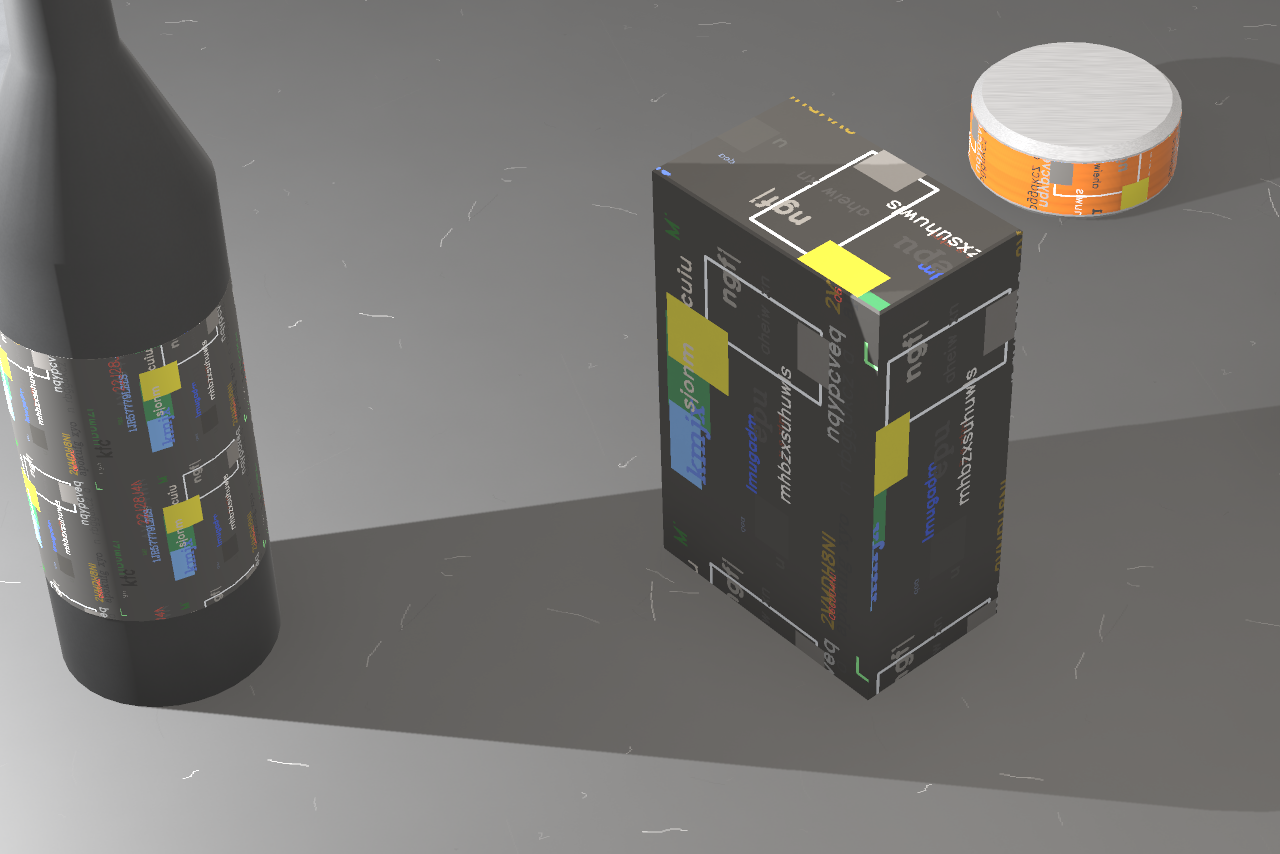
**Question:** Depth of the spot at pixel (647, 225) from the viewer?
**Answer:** 1.189 meters.

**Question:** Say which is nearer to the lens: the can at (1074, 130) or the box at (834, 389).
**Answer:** Going with the box.

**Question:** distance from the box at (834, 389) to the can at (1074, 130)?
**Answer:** It's about 0.303 meters.

